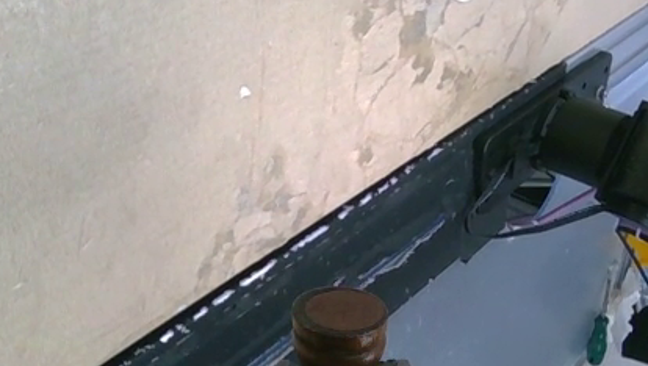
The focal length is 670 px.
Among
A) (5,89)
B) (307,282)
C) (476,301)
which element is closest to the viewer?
(5,89)

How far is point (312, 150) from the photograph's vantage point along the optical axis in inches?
14.47

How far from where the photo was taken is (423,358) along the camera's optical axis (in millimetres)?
557

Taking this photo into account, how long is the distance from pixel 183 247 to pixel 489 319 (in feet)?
1.300

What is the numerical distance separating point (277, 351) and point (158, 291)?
105 mm

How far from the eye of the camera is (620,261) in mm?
906

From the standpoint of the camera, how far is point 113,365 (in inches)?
12.61

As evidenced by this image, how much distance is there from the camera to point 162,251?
31.7cm

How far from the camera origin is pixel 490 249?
57.5cm

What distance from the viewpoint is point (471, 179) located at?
501 millimetres

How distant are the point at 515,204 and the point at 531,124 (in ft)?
0.258

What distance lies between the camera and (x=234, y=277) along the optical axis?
36.1 cm

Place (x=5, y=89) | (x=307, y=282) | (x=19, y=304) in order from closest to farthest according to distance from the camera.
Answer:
(x=5, y=89) → (x=19, y=304) → (x=307, y=282)

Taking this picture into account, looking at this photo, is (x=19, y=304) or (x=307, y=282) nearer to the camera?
(x=19, y=304)

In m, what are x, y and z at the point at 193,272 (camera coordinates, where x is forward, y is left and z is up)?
(0.337, 0.064, -0.045)

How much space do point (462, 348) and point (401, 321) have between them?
140mm

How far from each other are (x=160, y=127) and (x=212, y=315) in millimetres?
111

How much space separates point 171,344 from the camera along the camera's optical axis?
0.340 meters

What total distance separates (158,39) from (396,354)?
0.329 meters

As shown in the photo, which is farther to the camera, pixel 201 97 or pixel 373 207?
pixel 373 207

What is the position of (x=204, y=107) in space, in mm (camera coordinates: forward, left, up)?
(305, 51, 32)

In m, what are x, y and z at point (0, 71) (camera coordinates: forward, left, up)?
(0.238, 0.107, 0.036)

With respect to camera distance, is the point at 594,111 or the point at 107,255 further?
the point at 594,111
